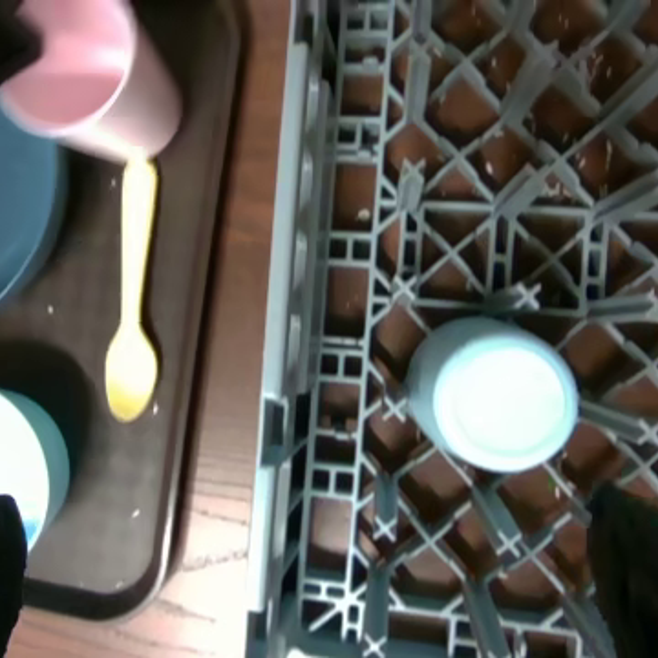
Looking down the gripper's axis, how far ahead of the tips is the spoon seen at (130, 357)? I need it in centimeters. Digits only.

25

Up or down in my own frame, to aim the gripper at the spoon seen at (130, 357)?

down

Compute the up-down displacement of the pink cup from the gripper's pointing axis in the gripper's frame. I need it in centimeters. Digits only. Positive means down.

-5

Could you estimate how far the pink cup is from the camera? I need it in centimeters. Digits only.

31

